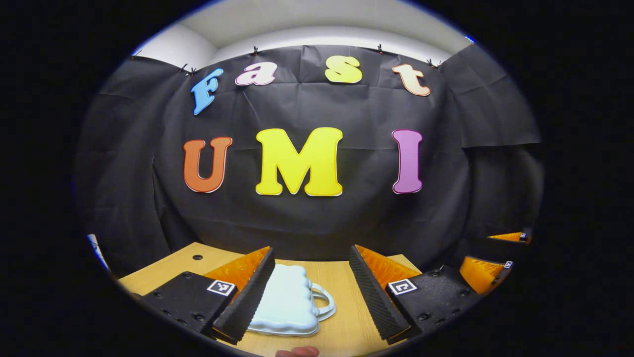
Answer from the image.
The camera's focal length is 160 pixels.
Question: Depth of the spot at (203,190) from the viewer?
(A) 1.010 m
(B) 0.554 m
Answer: (B)

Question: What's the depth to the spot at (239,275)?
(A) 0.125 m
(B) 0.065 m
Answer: (B)

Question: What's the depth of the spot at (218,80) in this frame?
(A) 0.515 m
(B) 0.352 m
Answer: (A)

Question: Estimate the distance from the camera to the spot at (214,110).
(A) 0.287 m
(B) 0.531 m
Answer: (B)

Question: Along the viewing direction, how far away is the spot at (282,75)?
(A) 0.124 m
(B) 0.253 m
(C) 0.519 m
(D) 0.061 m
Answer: (C)

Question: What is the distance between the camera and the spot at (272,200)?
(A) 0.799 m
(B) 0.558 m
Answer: (B)

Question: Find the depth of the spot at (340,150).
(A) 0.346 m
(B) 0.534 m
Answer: (B)

